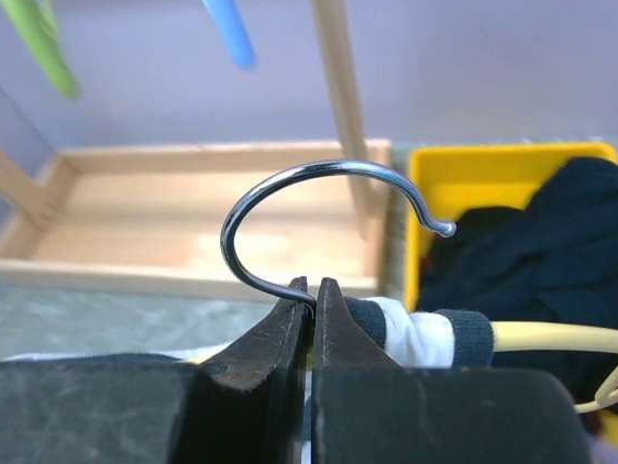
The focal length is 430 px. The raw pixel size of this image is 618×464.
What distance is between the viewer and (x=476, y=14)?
0.50 m

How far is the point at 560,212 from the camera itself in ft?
1.50

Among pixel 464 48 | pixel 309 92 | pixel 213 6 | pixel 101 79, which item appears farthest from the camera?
pixel 101 79

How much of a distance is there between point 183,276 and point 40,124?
0.47 m

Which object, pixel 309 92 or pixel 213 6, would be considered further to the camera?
pixel 309 92

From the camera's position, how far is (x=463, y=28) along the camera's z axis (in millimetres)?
514

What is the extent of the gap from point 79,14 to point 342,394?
713 mm

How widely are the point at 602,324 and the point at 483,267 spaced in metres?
0.12

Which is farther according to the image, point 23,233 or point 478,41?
point 23,233

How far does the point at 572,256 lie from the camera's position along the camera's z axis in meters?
0.42

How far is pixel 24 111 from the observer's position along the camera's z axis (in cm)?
76.7

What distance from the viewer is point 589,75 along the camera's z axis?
1.739 ft

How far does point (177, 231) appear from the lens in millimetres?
654

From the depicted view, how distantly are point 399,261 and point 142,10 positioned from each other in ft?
1.53

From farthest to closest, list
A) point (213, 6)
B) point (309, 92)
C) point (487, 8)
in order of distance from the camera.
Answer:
point (309, 92)
point (487, 8)
point (213, 6)

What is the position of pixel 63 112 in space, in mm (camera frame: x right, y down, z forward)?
(-420, -204, 754)

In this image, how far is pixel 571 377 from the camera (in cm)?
36.1

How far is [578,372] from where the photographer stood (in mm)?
364

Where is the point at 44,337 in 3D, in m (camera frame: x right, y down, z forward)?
(-0.362, 0.144, 0.601)

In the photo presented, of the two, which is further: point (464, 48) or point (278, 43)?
point (278, 43)

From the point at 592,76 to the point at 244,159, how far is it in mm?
491

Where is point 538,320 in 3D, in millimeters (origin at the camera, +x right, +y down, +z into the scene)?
(216, 83, 394)

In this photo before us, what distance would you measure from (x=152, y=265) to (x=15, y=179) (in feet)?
0.80
